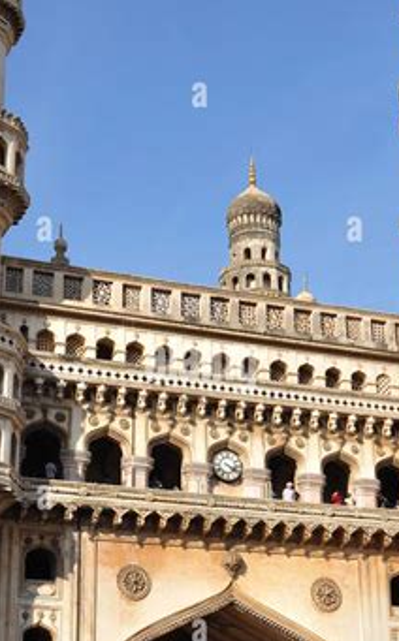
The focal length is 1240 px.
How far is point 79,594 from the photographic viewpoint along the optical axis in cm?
3304

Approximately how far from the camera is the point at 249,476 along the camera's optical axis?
36721 mm

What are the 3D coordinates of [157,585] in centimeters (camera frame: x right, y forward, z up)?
(-118, 3408, -739)

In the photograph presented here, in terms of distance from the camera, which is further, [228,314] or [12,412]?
[228,314]

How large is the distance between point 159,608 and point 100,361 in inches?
286

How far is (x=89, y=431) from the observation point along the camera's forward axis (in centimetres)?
3549

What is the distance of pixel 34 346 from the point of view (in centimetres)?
3586

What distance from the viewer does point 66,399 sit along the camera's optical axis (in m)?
35.6

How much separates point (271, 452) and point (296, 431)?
1.05m

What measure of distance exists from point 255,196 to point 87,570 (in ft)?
114

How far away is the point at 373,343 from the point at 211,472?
25.1 ft

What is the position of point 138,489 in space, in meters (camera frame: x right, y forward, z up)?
(-1.69, 33.90, -4.67)

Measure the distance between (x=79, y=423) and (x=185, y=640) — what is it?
386 inches

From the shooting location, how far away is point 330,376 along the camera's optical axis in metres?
39.2

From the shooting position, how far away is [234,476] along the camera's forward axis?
36722mm

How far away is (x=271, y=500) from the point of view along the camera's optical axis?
35.5 meters

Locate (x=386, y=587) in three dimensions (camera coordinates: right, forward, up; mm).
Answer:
(5575, 36344, -7945)

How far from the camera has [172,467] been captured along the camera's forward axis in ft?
123

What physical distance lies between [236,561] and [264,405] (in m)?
4.94
